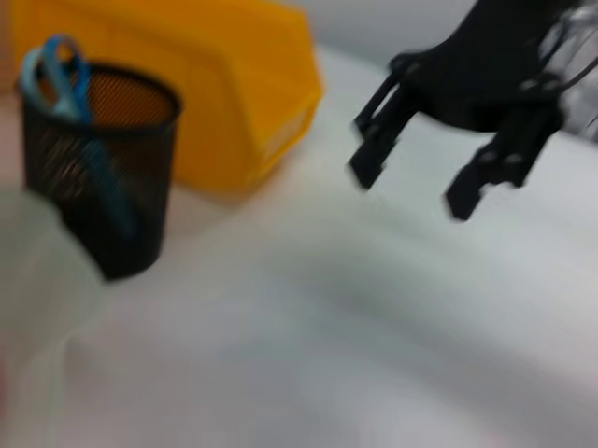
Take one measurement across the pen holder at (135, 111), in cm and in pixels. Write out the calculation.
Physical span ~ 10.5 cm
Edges: (82, 243), (107, 66)
Span in the image = sqrt((107 - 82)**2 + (243 - 66)**2) = 179 px
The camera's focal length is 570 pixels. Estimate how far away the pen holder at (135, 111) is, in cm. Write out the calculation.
Distance = focal length * physical span / span in the image = 570 * 10.5 / 179 = 33.4 cm
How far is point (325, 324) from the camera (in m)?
0.349
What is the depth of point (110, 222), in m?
0.309
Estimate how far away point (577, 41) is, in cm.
202.7
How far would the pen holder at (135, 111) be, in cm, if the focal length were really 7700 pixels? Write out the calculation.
Distance = focal length * physical span / span in the image = 7700 * 10.5 / 179 = 451.7 cm
